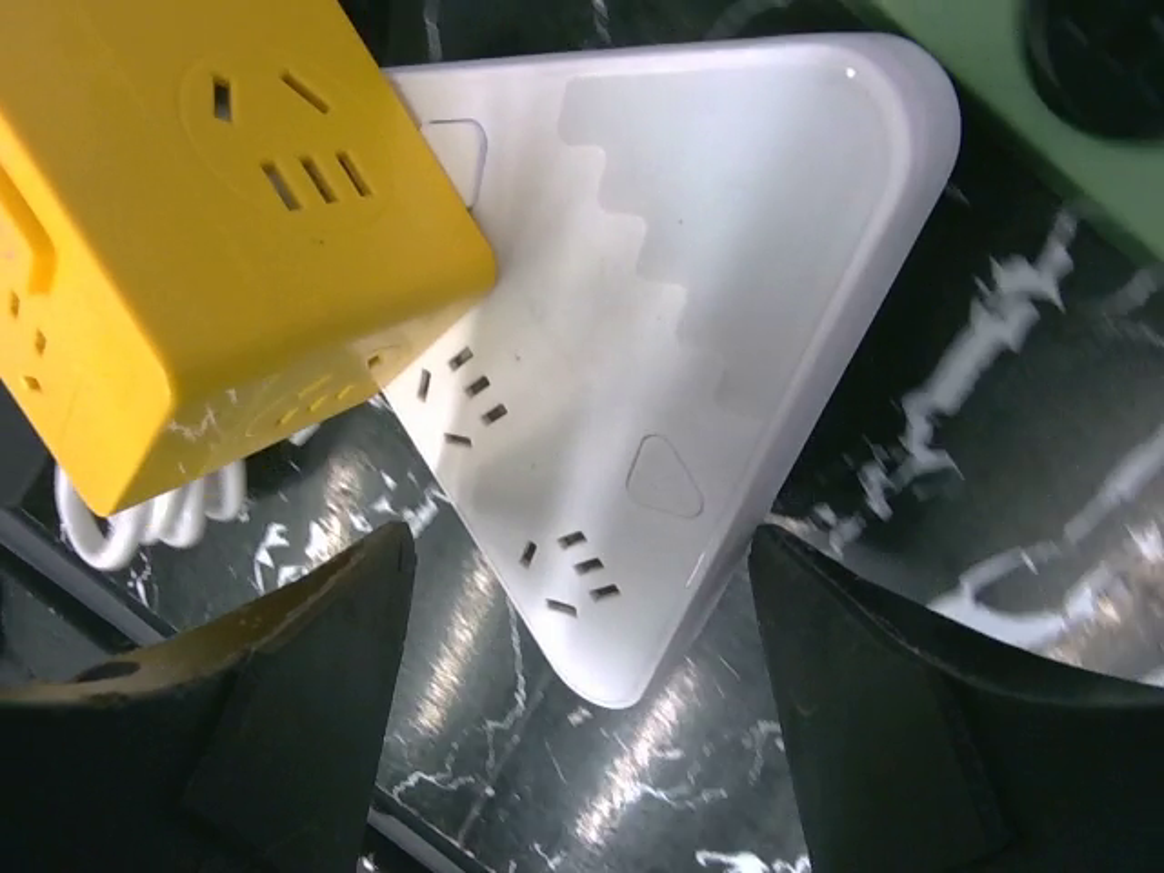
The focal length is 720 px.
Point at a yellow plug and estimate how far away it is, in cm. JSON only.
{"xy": [240, 237], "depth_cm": 10.7}
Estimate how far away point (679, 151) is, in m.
0.11
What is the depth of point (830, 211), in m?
0.10
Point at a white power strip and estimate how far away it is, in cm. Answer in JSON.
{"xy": [701, 213], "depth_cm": 11.1}
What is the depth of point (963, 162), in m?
0.12
